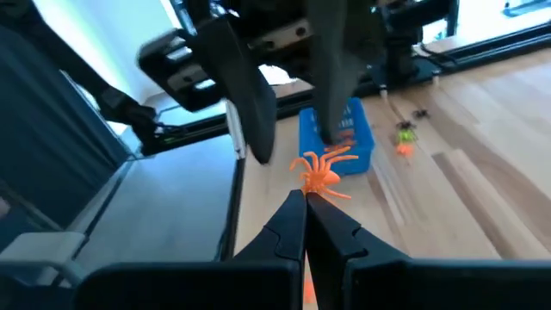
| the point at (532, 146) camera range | 390 mm |
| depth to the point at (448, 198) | 368 mm |
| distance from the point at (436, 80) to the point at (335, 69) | 549 mm |
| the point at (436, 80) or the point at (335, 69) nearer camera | The point at (335, 69) |
